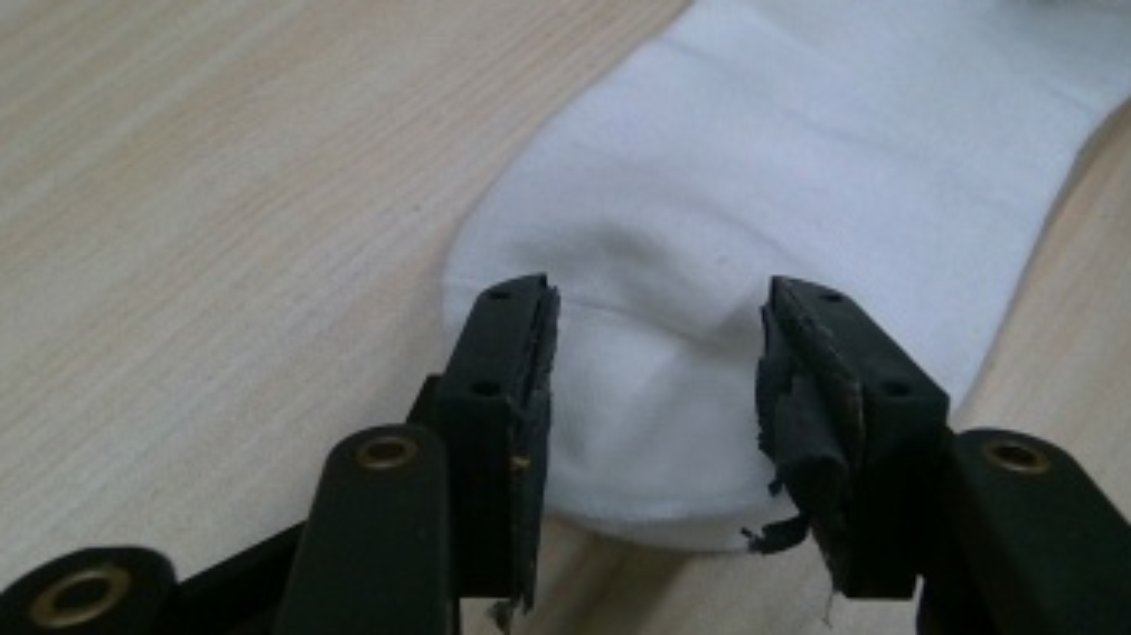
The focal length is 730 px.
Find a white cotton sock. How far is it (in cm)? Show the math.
Location: (830, 139)
Endpoints: (663, 38), (983, 354)
Span in the image = √((983 − 663)² + (354 − 38)²) = 450 px
Physical span ≈ 8.7 cm
Distance = focal length × physical span / span in the image = 730 × 8.7 / 450 = 14.1 cm
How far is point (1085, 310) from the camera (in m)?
0.14
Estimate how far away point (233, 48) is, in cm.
14.0
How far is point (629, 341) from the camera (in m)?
0.10
